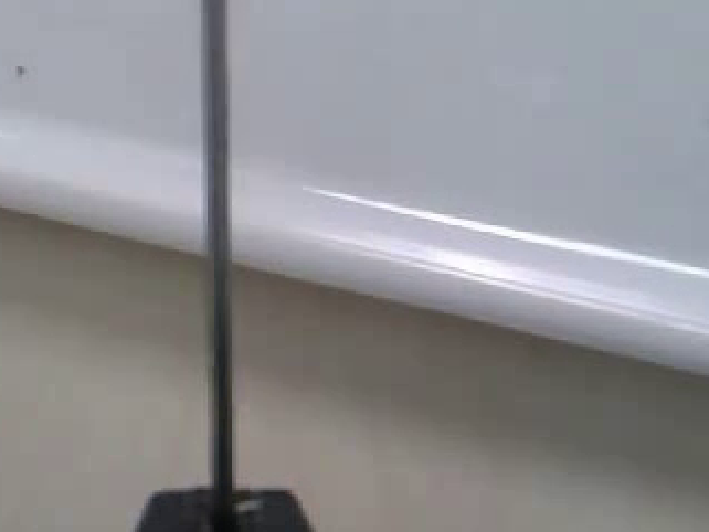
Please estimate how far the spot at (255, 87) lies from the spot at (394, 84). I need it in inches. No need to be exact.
The direct distance between the spot at (255, 87) and the spot at (394, 84) works out to 1 in.

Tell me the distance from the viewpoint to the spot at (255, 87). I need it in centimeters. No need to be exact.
Seen from the camera, the spot at (255, 87) lies at a depth of 20 cm.

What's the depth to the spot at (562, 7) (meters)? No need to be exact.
The spot at (562, 7) lies at roughly 0.20 m from the camera.

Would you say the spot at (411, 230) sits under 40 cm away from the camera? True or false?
true

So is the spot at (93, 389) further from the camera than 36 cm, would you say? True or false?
false

